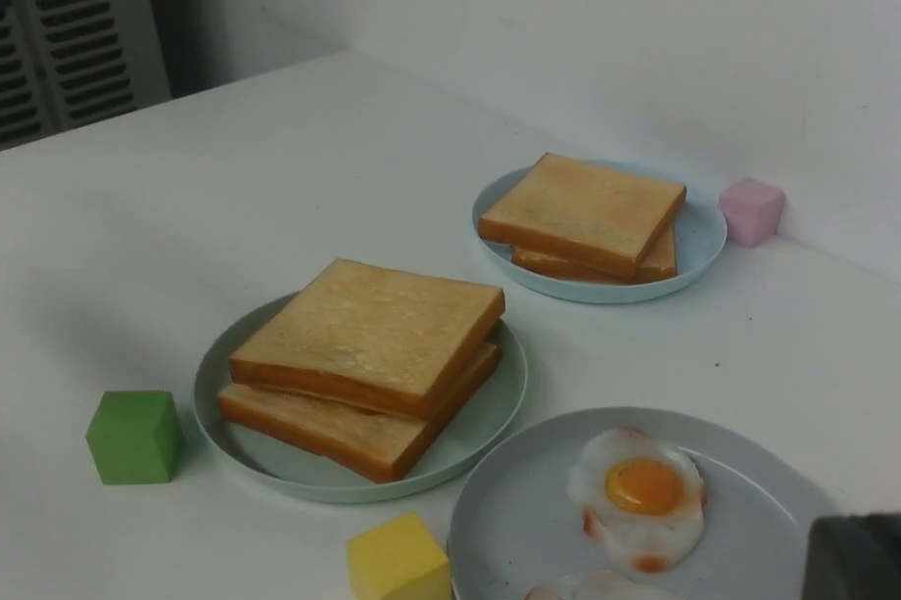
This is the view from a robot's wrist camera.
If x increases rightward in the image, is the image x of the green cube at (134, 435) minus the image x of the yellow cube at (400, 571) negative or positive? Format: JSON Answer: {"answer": "negative"}
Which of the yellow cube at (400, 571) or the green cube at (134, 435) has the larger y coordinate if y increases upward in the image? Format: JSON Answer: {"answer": "the green cube"}
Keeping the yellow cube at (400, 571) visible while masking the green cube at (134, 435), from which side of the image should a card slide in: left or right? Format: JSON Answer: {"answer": "left"}
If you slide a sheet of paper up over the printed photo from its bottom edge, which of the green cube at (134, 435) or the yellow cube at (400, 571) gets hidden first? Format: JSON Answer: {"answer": "the yellow cube"}
